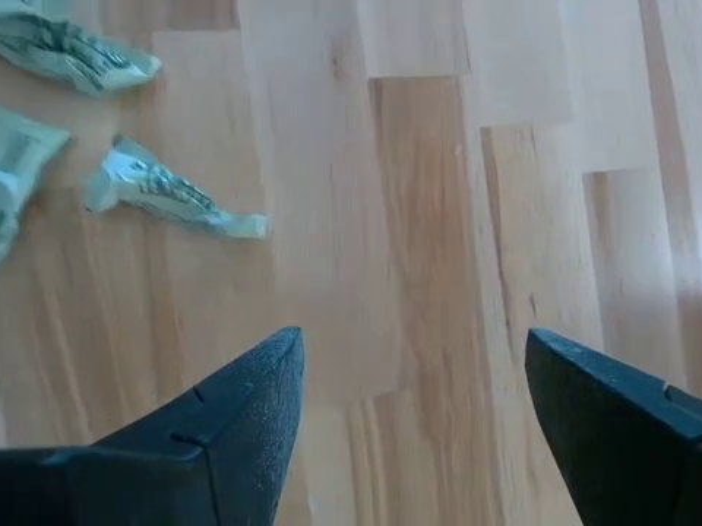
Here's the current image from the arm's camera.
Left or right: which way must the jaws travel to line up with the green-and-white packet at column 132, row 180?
left
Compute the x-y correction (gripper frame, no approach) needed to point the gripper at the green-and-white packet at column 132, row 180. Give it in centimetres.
8.3 cm to the left and 2.9 cm up
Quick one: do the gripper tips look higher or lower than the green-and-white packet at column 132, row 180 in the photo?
lower
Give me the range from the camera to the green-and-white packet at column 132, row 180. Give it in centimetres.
14.2 cm
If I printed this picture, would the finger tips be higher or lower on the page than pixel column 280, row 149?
lower
